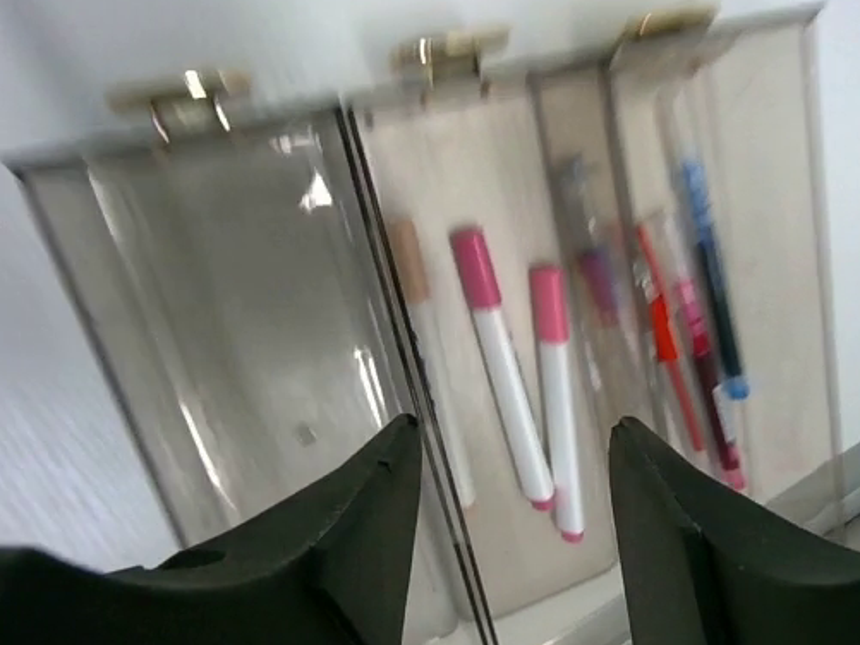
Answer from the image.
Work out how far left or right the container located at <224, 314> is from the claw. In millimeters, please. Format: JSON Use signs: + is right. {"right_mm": -104}
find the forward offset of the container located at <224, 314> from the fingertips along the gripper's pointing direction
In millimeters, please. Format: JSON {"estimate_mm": 83}
